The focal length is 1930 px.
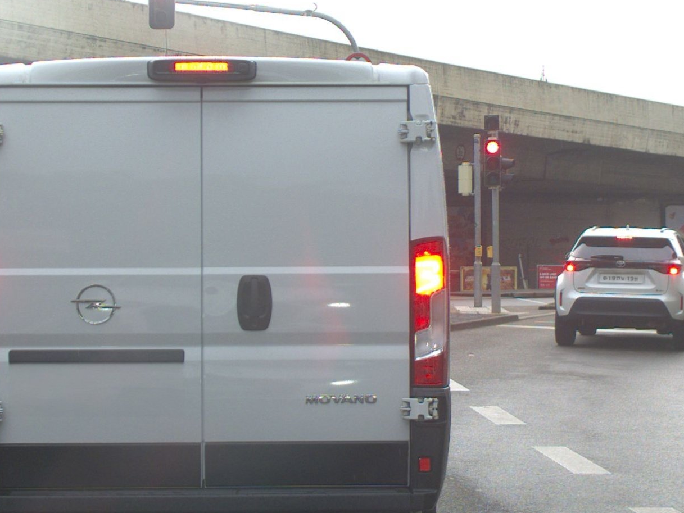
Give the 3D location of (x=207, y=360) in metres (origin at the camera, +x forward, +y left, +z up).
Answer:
(7.74, 0.54, -0.42)

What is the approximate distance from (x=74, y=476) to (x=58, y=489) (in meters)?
0.09

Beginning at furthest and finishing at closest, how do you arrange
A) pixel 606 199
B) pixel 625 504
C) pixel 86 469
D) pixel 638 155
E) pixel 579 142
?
1. pixel 606 199
2. pixel 638 155
3. pixel 579 142
4. pixel 625 504
5. pixel 86 469

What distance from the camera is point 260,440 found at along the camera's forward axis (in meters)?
7.76

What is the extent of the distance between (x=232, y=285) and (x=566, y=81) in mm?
52705

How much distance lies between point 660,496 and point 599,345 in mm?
13591

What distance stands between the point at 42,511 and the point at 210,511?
66 centimetres

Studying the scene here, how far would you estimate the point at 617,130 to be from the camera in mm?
62171

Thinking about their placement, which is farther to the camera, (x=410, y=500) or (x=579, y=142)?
(x=579, y=142)

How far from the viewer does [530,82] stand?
57943 millimetres

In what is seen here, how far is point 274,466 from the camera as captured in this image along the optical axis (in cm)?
771

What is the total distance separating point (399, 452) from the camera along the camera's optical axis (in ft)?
25.1

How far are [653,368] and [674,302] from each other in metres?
3.60

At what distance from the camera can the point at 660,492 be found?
37.8 ft

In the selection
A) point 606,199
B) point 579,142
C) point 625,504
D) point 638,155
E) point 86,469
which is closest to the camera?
point 86,469

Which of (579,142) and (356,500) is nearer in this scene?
(356,500)

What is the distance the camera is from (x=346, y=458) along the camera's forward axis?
7.67m

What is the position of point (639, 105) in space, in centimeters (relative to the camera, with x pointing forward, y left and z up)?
(6319, -972, 489)

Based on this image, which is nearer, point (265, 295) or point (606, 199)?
point (265, 295)

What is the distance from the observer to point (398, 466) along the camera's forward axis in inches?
302

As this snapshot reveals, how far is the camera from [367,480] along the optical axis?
7726 mm

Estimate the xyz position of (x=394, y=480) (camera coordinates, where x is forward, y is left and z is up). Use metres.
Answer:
(7.70, -0.21, -0.89)

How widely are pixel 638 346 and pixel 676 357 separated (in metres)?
1.59
